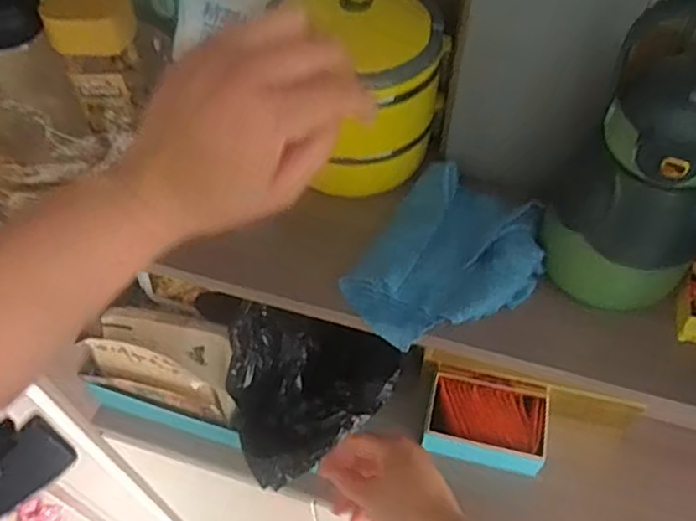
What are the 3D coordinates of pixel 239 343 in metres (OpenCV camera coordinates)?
(-0.152, 0.115, 0.871)

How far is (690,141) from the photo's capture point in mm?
369

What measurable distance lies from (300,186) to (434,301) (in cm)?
20.6

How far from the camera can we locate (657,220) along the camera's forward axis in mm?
419

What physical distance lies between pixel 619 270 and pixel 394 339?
0.579 ft

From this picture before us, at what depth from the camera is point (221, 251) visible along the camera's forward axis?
1.922 feet

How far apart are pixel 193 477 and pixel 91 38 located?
1.392 m

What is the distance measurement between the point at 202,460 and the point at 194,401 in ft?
0.809

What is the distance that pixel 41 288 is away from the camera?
0.940ft

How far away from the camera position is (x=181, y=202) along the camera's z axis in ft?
1.002

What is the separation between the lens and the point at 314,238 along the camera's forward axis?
1.951 feet

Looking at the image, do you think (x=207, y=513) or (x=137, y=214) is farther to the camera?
(x=207, y=513)

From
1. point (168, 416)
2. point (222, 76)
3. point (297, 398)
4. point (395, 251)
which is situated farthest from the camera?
point (168, 416)

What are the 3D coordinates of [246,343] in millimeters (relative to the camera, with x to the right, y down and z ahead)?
(-144, 118, 881)

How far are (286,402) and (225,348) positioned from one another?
119mm

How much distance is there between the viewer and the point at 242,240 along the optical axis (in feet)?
1.922

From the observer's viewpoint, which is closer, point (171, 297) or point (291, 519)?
point (171, 297)

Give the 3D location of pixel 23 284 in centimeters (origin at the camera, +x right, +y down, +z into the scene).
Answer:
(-14.7, 1.1, 28.1)

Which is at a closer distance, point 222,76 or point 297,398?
point 222,76

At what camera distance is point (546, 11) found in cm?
52.1

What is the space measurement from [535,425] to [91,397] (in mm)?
670

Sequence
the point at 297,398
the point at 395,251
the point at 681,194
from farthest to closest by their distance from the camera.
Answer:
the point at 297,398
the point at 395,251
the point at 681,194

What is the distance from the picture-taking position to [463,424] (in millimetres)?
898
